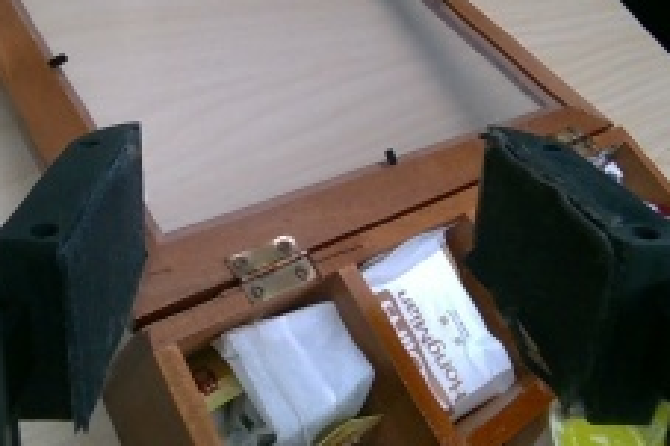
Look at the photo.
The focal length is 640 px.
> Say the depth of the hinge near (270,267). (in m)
0.181 m
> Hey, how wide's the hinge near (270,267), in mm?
14 mm
